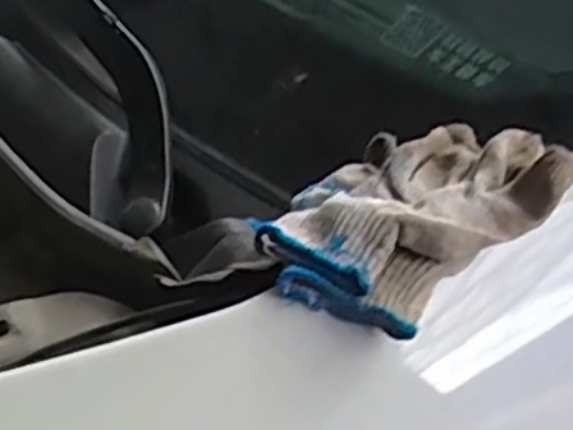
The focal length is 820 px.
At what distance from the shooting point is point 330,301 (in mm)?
400

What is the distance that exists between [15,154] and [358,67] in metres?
0.26

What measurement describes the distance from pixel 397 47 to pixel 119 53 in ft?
0.69

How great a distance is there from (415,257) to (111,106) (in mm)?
342

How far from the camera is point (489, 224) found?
417 millimetres

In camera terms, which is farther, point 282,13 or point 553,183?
point 282,13

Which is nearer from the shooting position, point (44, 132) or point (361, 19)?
point (44, 132)

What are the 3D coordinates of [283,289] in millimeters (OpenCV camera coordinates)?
(-2, 36, 400)

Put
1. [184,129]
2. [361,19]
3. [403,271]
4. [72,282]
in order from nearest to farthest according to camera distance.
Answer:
[403,271] → [72,282] → [184,129] → [361,19]

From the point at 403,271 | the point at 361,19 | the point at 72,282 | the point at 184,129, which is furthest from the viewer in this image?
the point at 361,19

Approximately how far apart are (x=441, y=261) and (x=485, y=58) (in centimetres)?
21.3

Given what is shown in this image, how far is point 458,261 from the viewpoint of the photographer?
0.41 meters

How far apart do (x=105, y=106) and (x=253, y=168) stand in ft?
0.54

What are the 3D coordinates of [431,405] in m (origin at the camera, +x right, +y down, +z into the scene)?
(0.148, 0.194, 0.848)

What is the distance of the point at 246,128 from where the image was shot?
1.969 ft

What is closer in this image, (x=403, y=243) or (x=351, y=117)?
(x=403, y=243)

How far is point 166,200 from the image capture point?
575mm

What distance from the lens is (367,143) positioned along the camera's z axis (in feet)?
1.77

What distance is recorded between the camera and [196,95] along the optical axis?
62.5 cm

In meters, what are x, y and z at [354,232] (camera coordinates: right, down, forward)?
(0.033, 0.008, 0.402)

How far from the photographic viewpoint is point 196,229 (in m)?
0.53

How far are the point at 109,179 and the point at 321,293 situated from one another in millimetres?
249

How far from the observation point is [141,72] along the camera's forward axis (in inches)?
24.15
